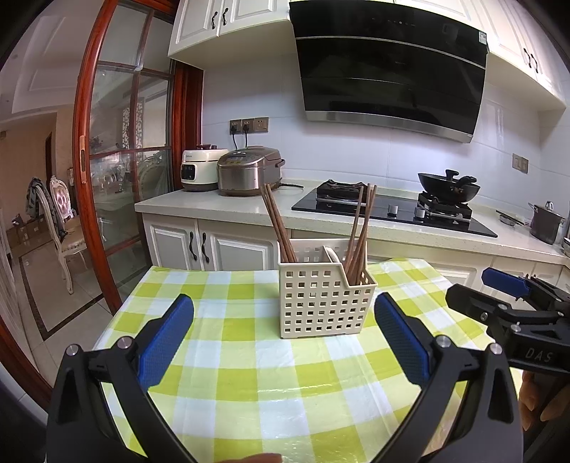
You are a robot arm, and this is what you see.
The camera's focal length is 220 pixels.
Operator: Next, the distance between the spot at pixel (156, 111) and the spot at pixel (332, 129). [centimeters]
Robot: 107.1 centimetres
Operator: Next, the distance between the spot at pixel (209, 162) and the spot at pixel (237, 219). [centimeters]
Robot: 48.7 centimetres
Operator: Next, the distance between the spot at pixel (265, 91) and the spot at pixel (295, 171). [centimeters]
Robot: 52.5 centimetres
Operator: So which is further, the spot at pixel (237, 219) or the spot at pixel (295, 171)?
Robot: the spot at pixel (295, 171)
Operator: What's the z-distance of the spot at pixel (265, 91) from the camera? [centimeters]
Robot: 108.5 centimetres
Operator: The spot at pixel (156, 111) — depth? [centimeters]
Robot: 103.6 centimetres
Operator: Camera-to-spot at pixel (209, 162) range? [centimeters]
Robot: 102.7 centimetres
Operator: Which object lies further away from the lens, the spot at pixel (332, 129) or the spot at pixel (305, 71)?
Robot: the spot at pixel (332, 129)
